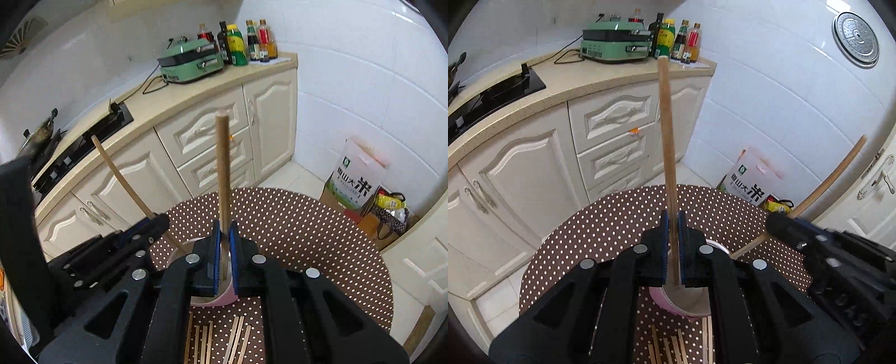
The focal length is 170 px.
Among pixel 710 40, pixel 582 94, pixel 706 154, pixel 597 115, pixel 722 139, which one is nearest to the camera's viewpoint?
pixel 582 94

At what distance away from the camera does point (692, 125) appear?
1.095m

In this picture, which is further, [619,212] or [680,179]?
[680,179]

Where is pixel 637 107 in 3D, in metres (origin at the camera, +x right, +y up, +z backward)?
(-0.138, 0.258, -0.636)

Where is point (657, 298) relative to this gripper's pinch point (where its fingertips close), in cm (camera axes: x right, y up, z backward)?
(-1.6, -9.9, -1.9)

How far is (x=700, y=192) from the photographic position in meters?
0.334

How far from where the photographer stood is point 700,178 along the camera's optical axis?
131.9 cm

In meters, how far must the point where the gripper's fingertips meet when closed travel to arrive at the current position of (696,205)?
0.189

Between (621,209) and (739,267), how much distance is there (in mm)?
236

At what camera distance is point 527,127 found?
32.7cm

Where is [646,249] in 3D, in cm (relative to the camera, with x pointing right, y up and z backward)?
(-1.2, -3.6, -7.6)

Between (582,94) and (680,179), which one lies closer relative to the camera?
(582,94)

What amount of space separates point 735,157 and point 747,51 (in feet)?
2.101

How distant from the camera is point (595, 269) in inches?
2.43

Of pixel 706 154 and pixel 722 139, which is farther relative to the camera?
pixel 706 154

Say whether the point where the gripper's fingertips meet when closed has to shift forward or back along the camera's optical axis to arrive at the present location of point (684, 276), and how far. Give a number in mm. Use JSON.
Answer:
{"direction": "back", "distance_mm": 65}

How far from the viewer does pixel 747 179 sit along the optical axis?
33.66 inches

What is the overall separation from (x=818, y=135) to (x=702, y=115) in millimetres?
704

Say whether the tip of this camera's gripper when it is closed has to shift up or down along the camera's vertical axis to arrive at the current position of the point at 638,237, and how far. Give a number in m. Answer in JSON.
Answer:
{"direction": "down", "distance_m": 0.063}

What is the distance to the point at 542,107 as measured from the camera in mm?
328

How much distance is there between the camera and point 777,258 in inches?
10.28

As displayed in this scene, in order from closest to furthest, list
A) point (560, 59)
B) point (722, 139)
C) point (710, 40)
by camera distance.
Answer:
1. point (560, 59)
2. point (710, 40)
3. point (722, 139)

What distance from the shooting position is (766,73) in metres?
0.659

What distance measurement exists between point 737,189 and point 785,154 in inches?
13.35

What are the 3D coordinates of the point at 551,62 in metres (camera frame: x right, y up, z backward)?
(-0.568, 0.521, -0.536)

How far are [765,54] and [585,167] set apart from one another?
0.973 meters

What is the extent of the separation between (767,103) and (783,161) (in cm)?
33.1
